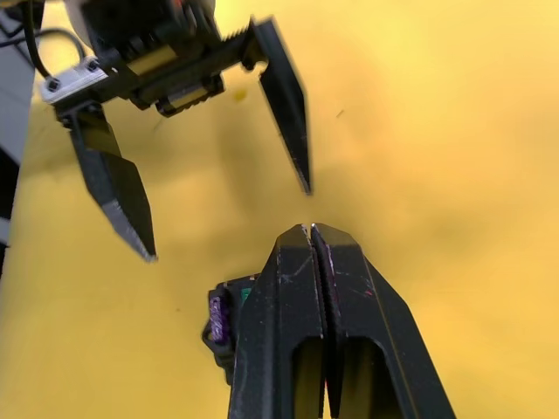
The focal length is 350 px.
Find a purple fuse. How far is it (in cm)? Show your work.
Location: (218, 309)
Edge pixels: (217, 297), (220, 343)
Size in the image = sqrt((220 - 217)^2 + (343 - 297)^2) = 46 px
Real size: about 2.1 cm
Distance = focal length * real size / size in the image = 350 * 2.1 / 46 = 16.0 cm
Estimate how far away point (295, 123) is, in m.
0.15
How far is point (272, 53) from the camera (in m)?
0.16
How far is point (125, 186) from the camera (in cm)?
15.7
